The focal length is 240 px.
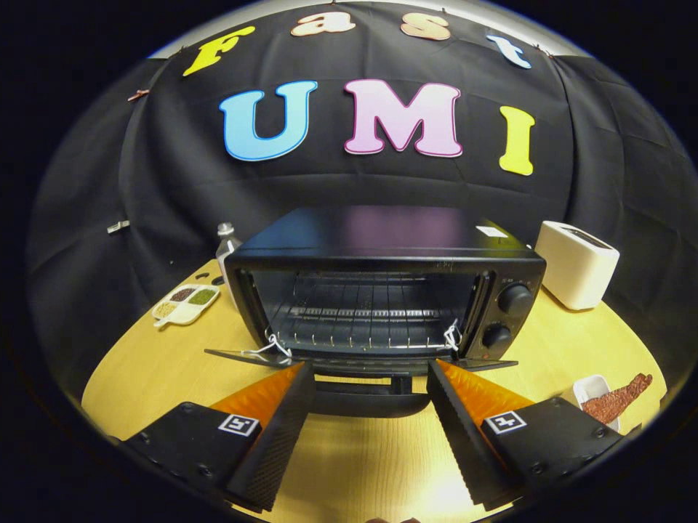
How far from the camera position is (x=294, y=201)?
0.682 m

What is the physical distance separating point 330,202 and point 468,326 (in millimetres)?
570

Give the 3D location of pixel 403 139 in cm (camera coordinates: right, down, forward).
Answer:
(14.8, -40.9, 59.5)

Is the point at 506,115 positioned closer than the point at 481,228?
No

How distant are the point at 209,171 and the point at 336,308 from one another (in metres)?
0.654

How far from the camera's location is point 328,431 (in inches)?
7.67

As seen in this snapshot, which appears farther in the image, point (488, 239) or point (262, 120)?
point (262, 120)

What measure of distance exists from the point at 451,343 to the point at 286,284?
0.784ft

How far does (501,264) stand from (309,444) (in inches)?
11.32

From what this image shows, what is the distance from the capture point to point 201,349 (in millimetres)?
327

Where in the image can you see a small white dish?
(588, 388)

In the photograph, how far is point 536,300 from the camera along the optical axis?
39.0cm

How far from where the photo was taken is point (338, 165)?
63.8 cm

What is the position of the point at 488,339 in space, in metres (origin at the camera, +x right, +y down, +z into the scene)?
(0.153, 0.099, 0.217)

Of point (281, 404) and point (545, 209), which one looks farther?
point (545, 209)

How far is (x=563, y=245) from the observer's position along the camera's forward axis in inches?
13.87

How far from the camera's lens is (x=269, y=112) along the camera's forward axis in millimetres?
551

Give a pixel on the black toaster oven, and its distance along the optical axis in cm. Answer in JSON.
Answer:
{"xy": [382, 290], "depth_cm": 36.9}

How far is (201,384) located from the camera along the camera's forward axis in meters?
0.252
